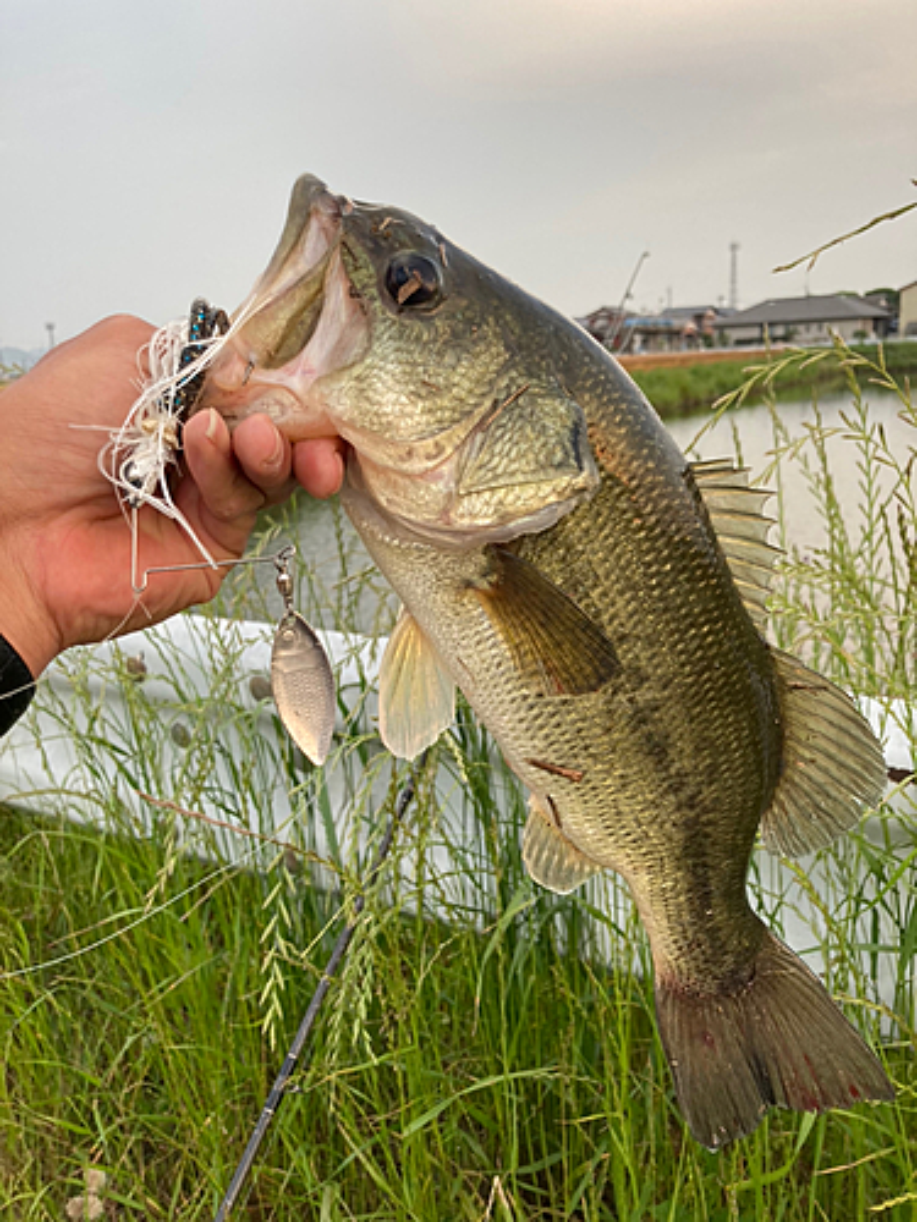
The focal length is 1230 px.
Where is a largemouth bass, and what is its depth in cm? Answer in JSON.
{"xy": [578, 624], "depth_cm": 41.7}
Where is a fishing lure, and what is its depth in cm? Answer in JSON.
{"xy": [165, 421], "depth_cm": 40.4}
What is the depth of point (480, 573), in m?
0.423
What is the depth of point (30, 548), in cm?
47.5
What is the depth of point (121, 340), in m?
0.459
